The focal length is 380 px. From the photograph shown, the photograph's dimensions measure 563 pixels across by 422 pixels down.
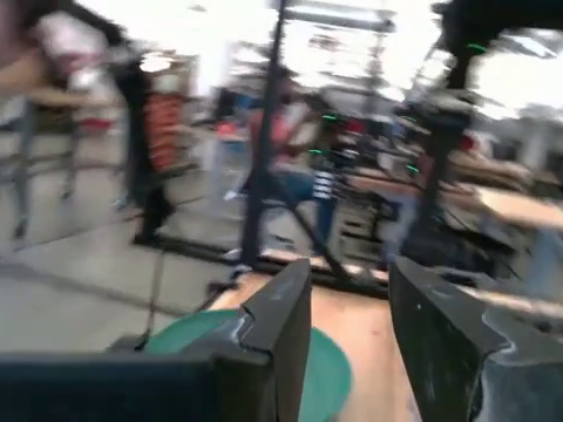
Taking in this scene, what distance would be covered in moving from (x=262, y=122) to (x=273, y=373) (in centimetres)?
73.5

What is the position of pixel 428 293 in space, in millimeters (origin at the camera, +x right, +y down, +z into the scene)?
(30, 17, 77)

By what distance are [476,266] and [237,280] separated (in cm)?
223.9

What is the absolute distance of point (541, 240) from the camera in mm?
2075

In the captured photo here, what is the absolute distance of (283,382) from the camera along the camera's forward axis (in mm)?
68

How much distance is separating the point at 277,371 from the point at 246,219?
761 mm

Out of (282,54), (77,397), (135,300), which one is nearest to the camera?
(77,397)

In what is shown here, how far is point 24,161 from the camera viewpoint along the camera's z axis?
2.684 metres

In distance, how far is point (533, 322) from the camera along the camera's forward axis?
0.739 meters

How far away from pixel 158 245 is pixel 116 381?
89.5cm

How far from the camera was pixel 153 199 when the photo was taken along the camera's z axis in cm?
87.0

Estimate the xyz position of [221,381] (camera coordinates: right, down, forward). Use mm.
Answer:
(-6, 17, 39)

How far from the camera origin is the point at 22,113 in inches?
103.59

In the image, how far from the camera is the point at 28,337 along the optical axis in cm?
175.2

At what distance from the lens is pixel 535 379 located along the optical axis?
0.146ft

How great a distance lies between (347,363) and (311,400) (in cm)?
7.4

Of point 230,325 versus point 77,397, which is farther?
point 230,325

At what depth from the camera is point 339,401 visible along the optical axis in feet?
1.438

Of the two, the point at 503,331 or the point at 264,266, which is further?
the point at 264,266

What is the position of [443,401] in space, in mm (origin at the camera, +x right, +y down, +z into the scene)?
(31, 37, 71)

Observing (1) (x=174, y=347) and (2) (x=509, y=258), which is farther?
(2) (x=509, y=258)

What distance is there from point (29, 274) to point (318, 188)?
69.33 inches

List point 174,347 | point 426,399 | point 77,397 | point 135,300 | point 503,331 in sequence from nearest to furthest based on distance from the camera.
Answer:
point 77,397
point 503,331
point 426,399
point 174,347
point 135,300
